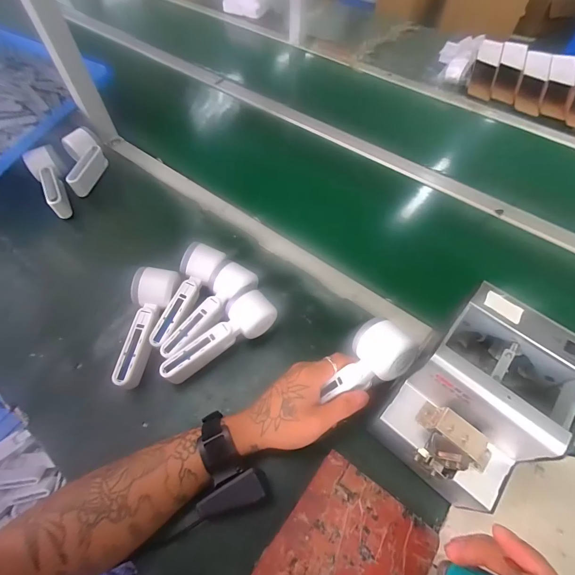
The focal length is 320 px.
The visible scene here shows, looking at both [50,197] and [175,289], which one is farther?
[50,197]

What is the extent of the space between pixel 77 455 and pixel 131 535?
0.15 metres

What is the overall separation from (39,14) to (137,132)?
0.757 ft

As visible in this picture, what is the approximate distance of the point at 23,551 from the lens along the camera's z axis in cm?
26.8

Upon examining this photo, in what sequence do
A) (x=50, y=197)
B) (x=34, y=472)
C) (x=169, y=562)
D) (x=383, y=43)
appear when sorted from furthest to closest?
(x=383, y=43) > (x=34, y=472) > (x=50, y=197) > (x=169, y=562)

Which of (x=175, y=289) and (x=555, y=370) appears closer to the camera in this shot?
(x=555, y=370)

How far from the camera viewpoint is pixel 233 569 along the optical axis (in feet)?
1.06

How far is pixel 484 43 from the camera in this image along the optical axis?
87.1 centimetres

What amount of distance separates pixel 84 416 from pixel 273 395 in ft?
0.85

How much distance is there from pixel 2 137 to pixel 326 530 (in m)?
0.77

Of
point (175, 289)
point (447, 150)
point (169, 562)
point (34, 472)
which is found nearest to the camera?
point (169, 562)

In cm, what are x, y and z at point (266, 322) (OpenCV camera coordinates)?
(-2.9, 4.8, 44.0)

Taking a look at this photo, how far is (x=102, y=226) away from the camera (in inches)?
24.45

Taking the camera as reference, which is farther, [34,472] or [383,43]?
[383,43]

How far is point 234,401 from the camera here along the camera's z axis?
1.350ft

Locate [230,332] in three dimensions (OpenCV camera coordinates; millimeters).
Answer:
(-76, 59, 420)

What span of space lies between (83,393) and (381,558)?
15.68 inches

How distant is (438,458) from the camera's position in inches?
12.40

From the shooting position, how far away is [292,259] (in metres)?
0.52

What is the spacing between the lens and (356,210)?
3.015 ft

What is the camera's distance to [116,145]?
0.66 metres

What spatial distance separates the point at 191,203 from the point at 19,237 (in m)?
0.28

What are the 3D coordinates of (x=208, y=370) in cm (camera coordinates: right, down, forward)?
(-10.9, 11.4, 43.4)
